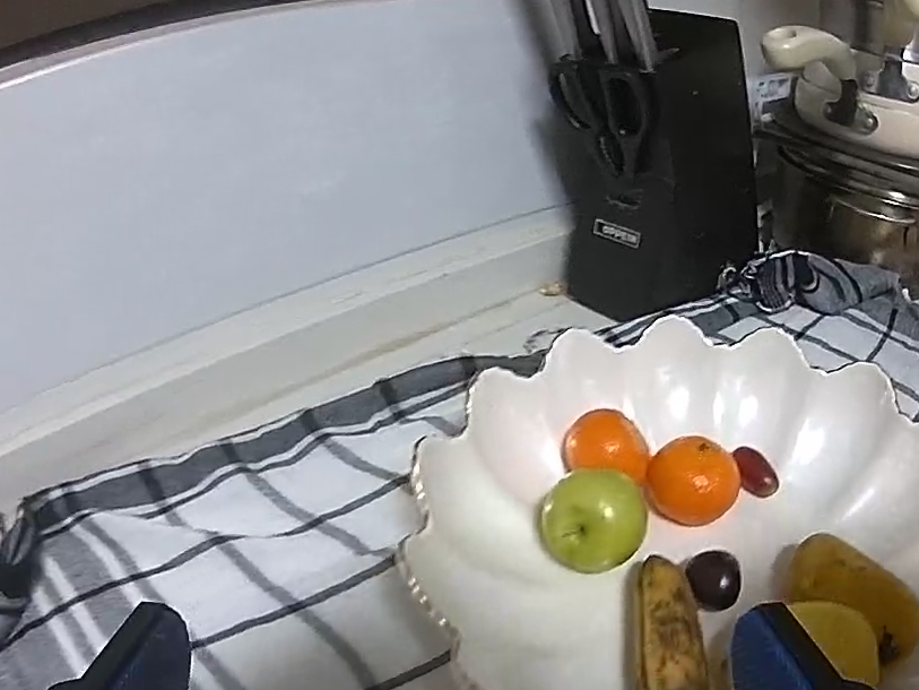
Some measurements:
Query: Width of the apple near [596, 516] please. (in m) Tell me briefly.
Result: Roughly 0.05 m.
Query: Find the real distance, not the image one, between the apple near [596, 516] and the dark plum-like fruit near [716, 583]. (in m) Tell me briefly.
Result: About 0.06 m, straight-line.
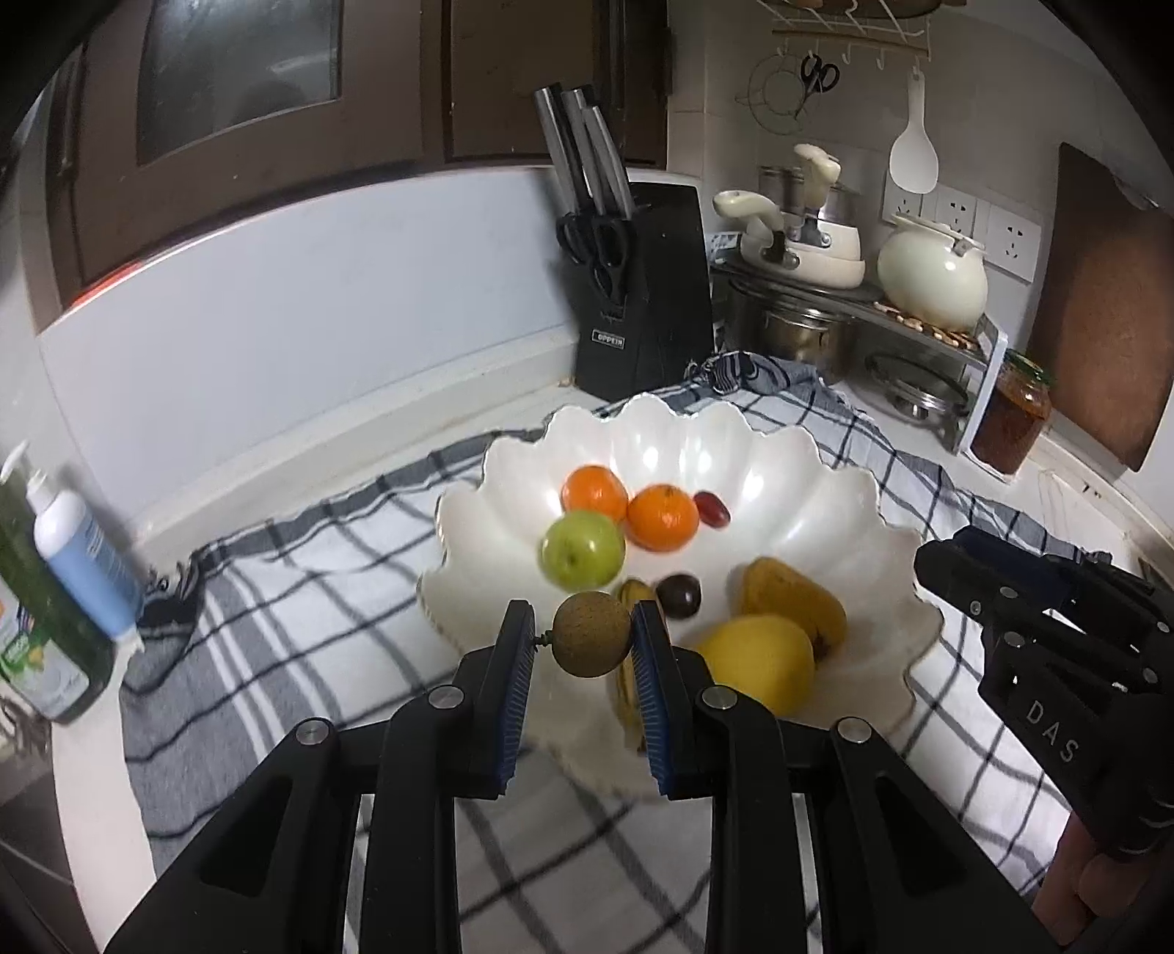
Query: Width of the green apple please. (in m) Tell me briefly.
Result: Roughly 0.05 m.
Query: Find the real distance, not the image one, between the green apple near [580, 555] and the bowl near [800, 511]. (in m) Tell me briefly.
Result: About 0.17 m, straight-line.
